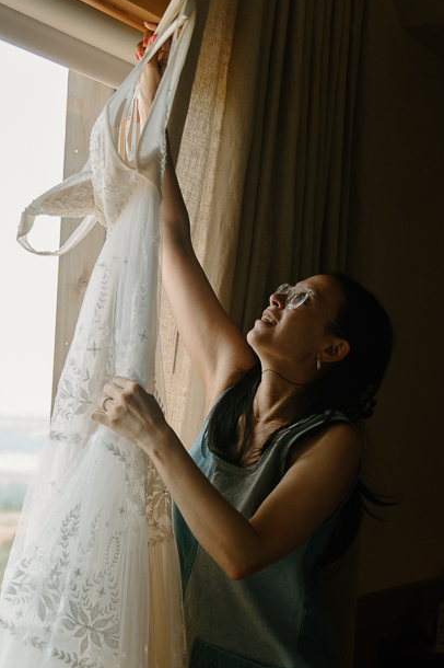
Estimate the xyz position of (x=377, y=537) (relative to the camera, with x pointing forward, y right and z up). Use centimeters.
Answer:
(289, 48, -62)

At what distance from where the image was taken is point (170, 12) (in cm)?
172

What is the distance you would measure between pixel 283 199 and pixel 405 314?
107 centimetres

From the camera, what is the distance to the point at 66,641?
4.32 feet

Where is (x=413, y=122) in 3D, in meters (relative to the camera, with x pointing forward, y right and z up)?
(3.12, 0.61, 0.66)

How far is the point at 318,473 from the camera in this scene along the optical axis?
1571 millimetres

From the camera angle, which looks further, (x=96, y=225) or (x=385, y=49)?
(x=385, y=49)

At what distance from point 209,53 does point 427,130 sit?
54.8 inches

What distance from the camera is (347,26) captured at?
2.39 metres

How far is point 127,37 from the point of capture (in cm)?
192

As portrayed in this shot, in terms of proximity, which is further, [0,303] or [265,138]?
[265,138]

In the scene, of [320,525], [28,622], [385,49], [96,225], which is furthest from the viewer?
[385,49]

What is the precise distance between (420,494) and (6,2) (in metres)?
2.10

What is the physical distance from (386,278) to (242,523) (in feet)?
5.44

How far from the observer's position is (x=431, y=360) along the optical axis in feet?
10.7

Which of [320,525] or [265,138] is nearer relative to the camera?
[320,525]

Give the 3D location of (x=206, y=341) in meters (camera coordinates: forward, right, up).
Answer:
(1.81, -0.03, -0.01)

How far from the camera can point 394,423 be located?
3009 millimetres

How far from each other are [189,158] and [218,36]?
0.26m

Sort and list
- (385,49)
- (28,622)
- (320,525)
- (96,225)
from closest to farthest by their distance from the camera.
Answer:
(28,622)
(320,525)
(96,225)
(385,49)

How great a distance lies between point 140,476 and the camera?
1.45 m

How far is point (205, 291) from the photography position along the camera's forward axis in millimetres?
1787

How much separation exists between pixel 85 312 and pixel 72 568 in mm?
420
